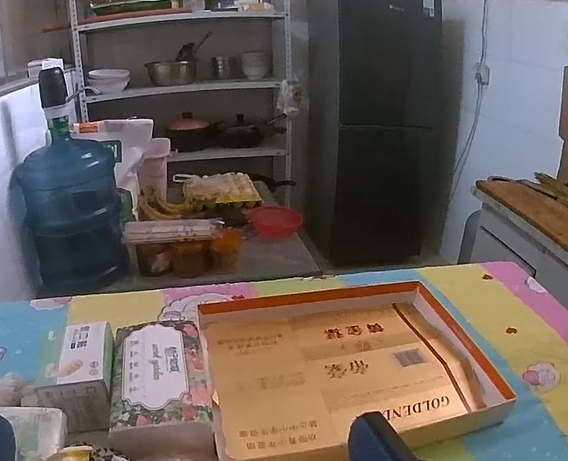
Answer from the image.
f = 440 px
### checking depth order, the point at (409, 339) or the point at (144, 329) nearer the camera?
The point at (144, 329)

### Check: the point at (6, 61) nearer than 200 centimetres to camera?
Yes

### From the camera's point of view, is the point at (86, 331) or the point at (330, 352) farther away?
The point at (330, 352)

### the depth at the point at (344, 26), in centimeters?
Roughly 185 centimetres

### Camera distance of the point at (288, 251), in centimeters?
Roughly 134 centimetres

